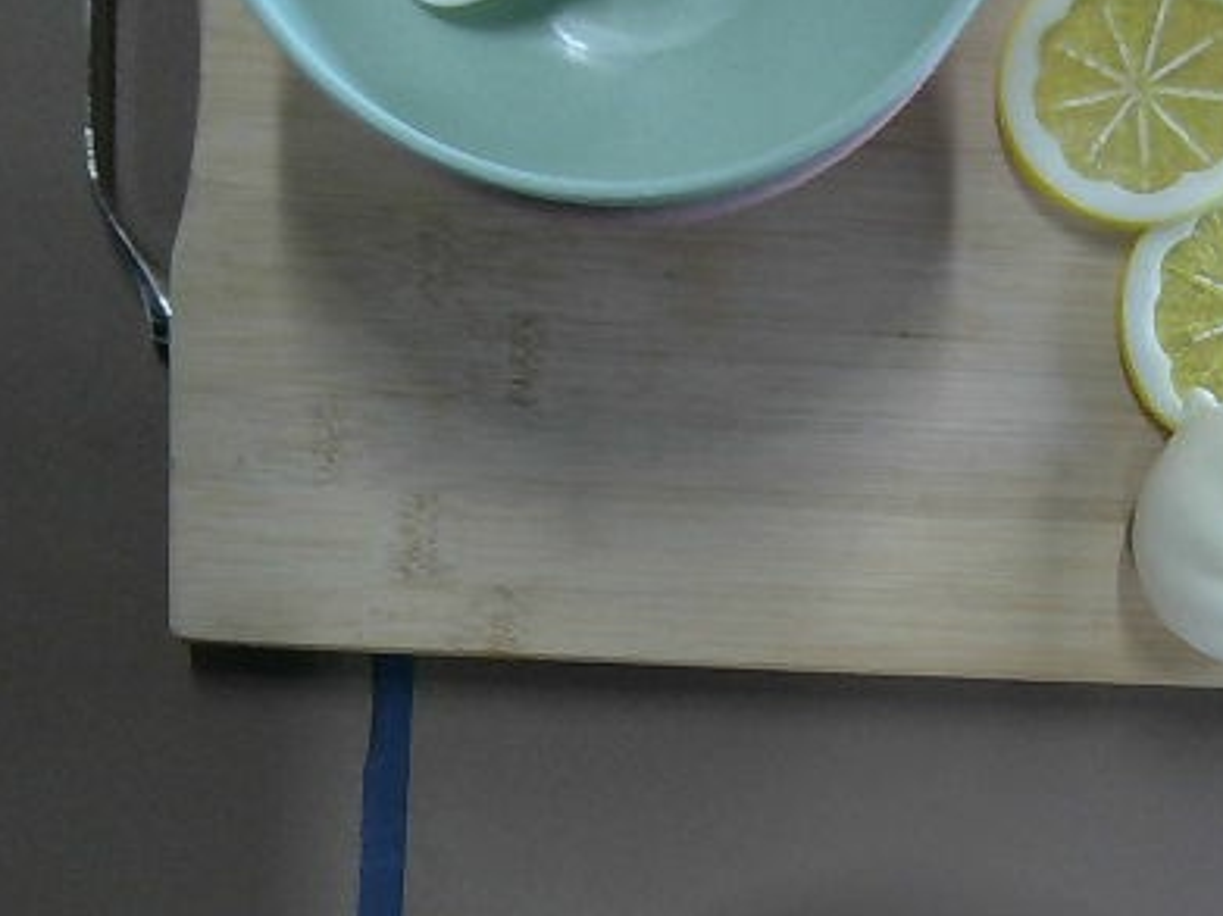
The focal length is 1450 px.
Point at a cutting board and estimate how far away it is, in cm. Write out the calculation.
Pixel: (821, 426)
Opposite edges: (942, 675), (955, 53)
Apparent size = sqrt((955 - 942)^2 + (675 - 53)^2) = 622 px
Real size ≈ 13.2 cm
Depth = focal length * real size / apparent size = 1450 * 13.2 / 622 = 30.8 cm
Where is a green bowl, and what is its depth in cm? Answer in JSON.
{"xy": [683, 60], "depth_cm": 27.8}
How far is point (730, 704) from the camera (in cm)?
32.3
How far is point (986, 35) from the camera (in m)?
0.305
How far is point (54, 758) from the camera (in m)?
0.313
